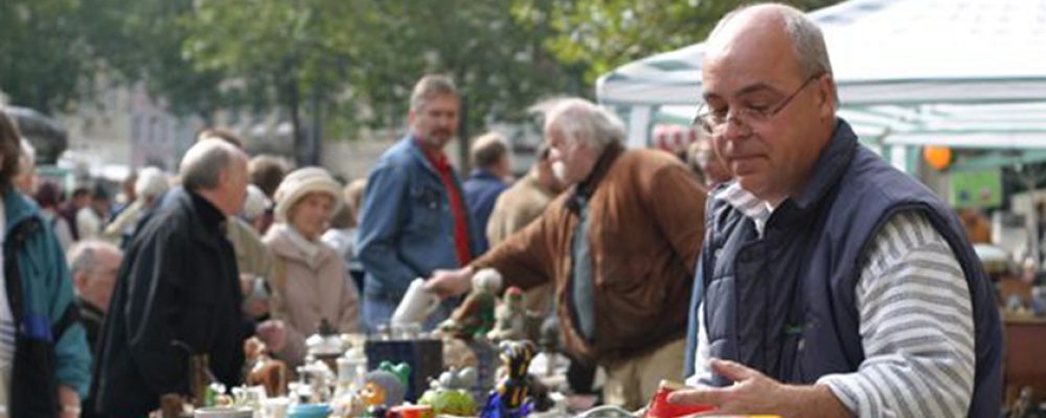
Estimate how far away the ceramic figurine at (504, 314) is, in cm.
1053.0
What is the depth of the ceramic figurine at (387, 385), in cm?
797.9
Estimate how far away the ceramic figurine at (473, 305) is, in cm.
997.8
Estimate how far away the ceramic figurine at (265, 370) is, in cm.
933.9
